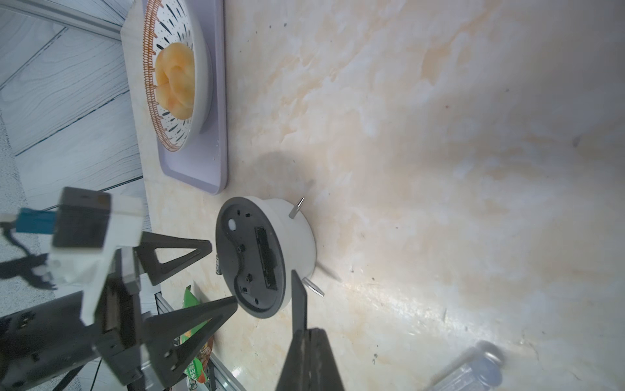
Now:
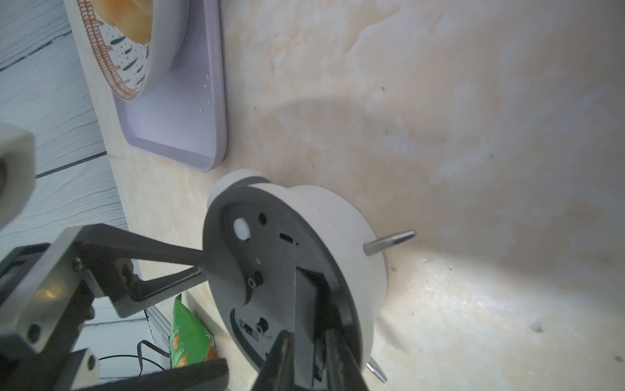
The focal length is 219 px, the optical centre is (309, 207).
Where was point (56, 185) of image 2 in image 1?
hidden
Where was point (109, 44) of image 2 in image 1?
[161, 115]
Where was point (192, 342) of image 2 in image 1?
hidden
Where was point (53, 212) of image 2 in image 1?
hidden
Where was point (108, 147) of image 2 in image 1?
[145, 172]
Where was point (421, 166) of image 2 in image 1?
[310, 197]
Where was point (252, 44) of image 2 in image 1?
[241, 129]
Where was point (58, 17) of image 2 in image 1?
[122, 83]
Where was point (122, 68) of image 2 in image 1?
[168, 130]
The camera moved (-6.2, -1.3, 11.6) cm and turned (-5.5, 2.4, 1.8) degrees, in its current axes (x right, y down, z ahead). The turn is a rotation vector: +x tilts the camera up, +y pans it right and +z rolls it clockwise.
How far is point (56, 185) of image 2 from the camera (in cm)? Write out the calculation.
In image 1: hidden, so can't triangulate
Estimated depth ≈ 45.0 cm
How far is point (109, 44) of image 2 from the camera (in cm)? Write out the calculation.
In image 1: (161, 115)
Lens distortion: small, but non-square pixels can throw off triangulation
Estimated depth ≈ 22.5 cm
